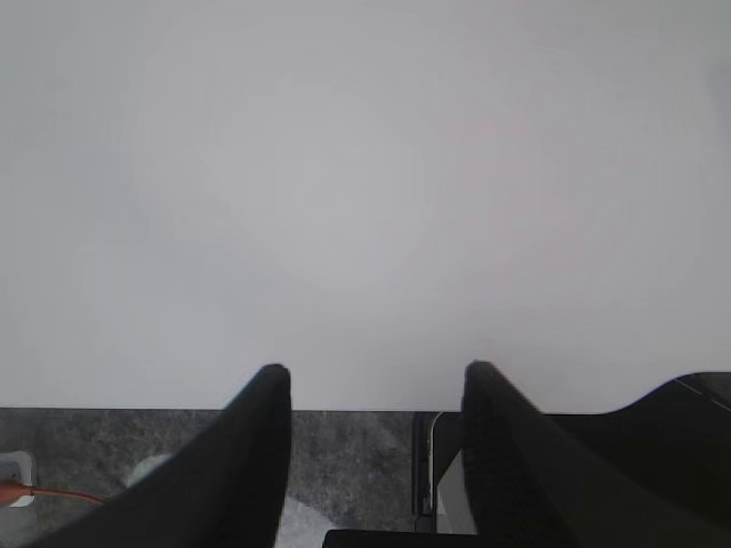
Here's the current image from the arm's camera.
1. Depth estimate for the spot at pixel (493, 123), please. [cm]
The spot at pixel (493, 123) sits about 32.7 cm away.
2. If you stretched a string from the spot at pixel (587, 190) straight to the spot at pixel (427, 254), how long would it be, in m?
approx 0.098 m
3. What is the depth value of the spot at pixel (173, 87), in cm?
Close to 34.0 cm.
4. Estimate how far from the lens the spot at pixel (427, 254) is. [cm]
Close to 32.6 cm.
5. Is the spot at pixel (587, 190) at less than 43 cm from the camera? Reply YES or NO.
YES
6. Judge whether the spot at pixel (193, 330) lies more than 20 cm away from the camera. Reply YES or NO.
YES
